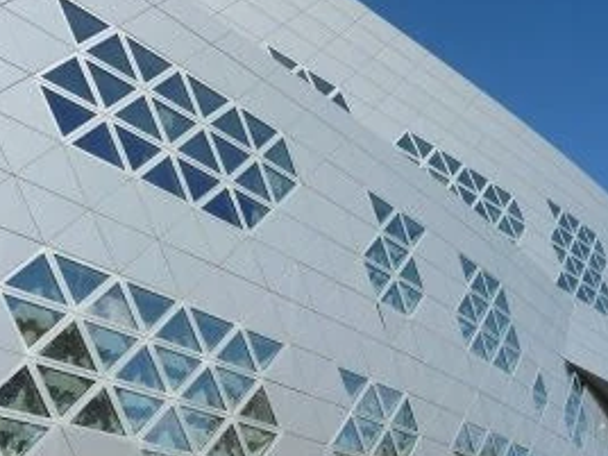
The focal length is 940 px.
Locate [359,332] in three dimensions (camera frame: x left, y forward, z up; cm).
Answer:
(-109, 1842, -204)

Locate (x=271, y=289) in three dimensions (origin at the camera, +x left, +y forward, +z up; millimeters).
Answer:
(577, 16614, -1075)

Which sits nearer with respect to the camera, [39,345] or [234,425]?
[39,345]

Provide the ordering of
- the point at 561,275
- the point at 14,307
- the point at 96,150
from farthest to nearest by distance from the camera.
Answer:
the point at 561,275 > the point at 96,150 > the point at 14,307

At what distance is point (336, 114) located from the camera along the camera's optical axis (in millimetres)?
20563

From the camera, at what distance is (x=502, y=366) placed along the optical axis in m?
23.6

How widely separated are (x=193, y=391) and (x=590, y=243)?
885 inches

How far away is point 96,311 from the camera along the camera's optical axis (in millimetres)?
13518

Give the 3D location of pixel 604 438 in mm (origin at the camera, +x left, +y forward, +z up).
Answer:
(-10015, 30373, -6976)

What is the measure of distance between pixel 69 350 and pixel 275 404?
13.5 feet

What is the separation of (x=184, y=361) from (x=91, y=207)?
267 centimetres

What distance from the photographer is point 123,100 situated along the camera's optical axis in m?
15.7

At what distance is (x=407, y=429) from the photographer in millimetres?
18819

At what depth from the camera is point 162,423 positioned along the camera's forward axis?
45.1 feet

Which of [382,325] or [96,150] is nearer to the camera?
[96,150]

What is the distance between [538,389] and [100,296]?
50.3ft

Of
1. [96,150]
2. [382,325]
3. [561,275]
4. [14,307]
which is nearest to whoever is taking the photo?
[14,307]

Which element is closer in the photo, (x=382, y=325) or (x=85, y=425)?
(x=85, y=425)

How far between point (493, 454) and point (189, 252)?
10.3 m

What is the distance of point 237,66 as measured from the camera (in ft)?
60.0

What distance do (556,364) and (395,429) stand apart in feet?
33.4

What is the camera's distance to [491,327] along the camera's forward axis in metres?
23.7

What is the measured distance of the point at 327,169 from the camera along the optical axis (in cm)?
1946
